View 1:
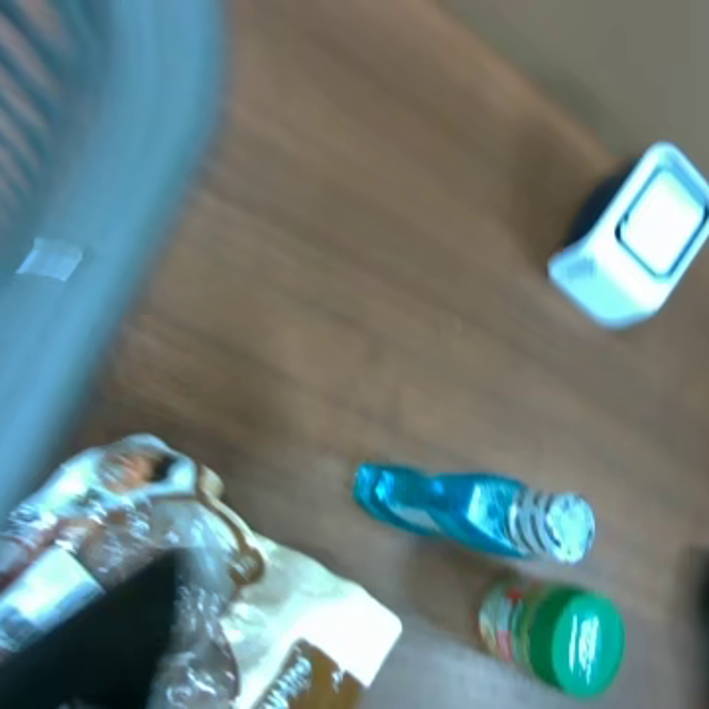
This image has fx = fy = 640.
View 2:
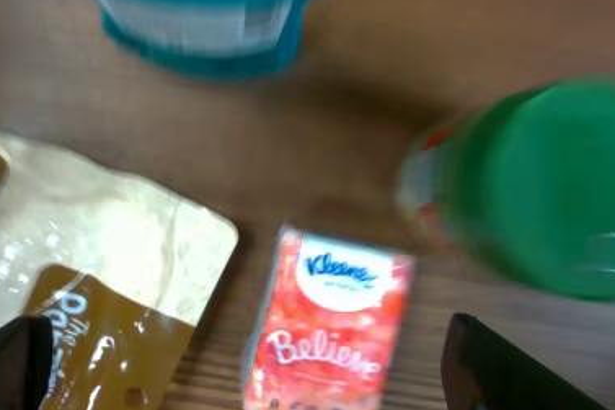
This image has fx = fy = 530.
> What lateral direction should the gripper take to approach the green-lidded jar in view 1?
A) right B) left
A) right
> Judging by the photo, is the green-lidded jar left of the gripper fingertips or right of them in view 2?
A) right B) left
A) right
